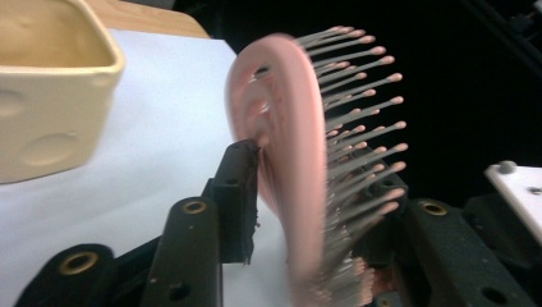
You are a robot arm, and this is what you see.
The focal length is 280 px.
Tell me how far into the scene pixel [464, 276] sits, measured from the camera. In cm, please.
5.0 cm

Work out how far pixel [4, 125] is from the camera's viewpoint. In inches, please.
5.9 in

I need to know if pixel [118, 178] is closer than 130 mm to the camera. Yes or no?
No

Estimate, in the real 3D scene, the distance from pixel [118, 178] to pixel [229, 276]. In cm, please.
13.4 cm

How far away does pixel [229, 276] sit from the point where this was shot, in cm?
25.3 cm

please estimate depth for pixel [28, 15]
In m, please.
0.184 m

